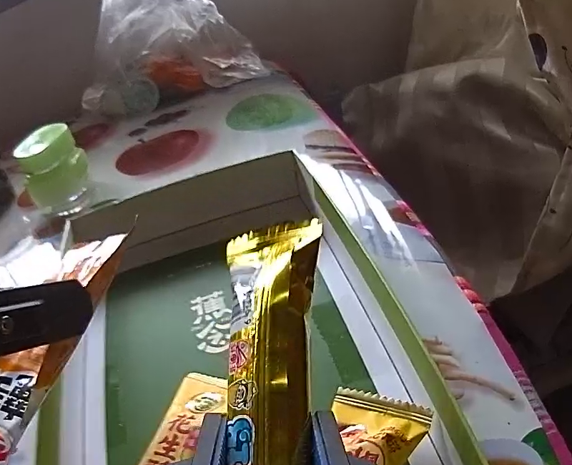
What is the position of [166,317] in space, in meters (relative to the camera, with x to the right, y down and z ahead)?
(-0.062, 0.043, 0.219)

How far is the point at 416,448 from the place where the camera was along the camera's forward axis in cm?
13.7

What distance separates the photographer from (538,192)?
0.47 meters

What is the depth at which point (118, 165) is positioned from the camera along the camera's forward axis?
0.39 m

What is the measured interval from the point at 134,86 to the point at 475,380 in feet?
1.55

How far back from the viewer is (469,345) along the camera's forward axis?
0.18 metres

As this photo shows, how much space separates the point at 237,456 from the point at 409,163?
523mm

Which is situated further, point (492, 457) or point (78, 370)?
point (78, 370)

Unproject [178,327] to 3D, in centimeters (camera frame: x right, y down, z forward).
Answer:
(-5.4, 4.7, 21.2)

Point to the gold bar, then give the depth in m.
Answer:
(272, 397), 0.103 m

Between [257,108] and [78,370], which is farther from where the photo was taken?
[257,108]

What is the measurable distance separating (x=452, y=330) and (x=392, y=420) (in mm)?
66

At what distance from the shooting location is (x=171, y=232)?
273 millimetres

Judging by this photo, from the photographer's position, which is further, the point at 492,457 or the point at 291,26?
the point at 291,26

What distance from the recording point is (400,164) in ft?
1.89

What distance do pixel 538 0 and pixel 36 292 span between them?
1.776ft

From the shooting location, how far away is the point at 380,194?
0.930ft

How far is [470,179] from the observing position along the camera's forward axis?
0.51 m
